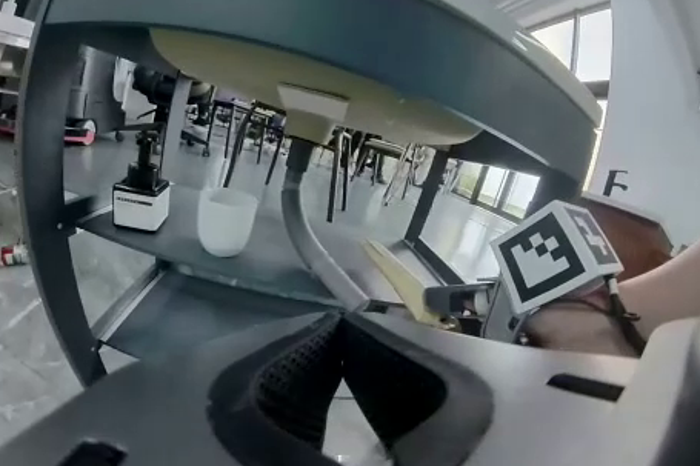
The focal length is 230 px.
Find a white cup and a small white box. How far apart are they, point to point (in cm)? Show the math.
White cup: pixel (228, 219), depth ≈ 28.4 cm
Small white box: pixel (139, 203), depth ≈ 26.4 cm
Gap across the image ≈ 13.4 cm
Depth gap = 28.4 − 26.4 = 2.0 cm
Straight-line distance = √(gap across the image² + depth gap²) = √(13.4² + 2.0²) = 13.5 cm
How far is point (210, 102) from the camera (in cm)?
149.1
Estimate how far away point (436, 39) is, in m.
0.159
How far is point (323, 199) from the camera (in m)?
1.383
